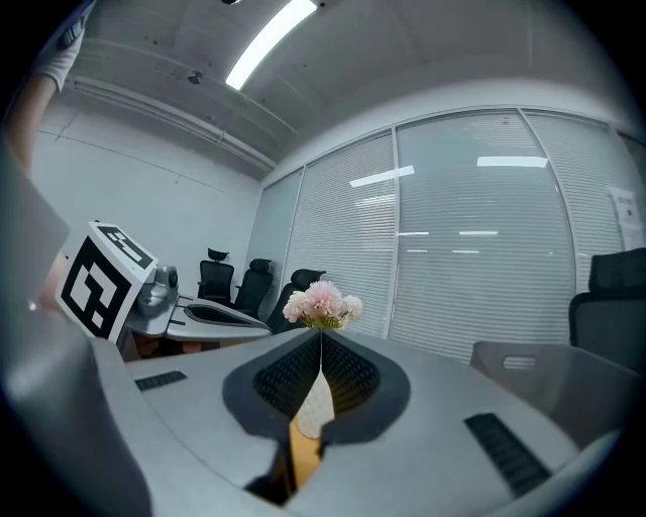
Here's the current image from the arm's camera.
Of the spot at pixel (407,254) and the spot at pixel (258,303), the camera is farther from the spot at pixel (258,303).
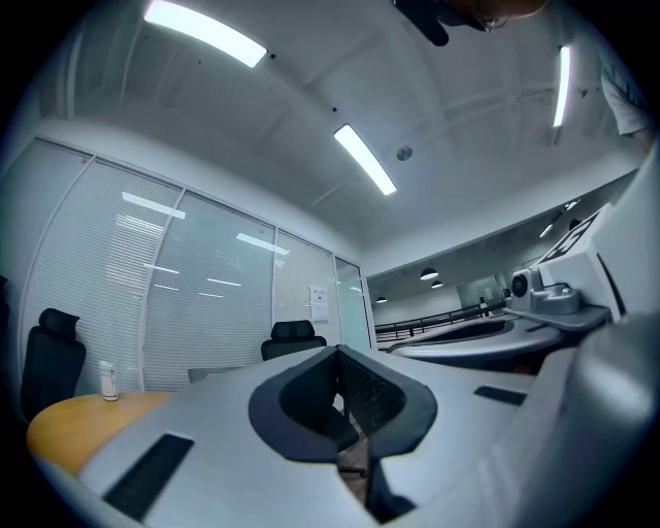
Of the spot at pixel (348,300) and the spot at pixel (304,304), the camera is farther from the spot at pixel (348,300).
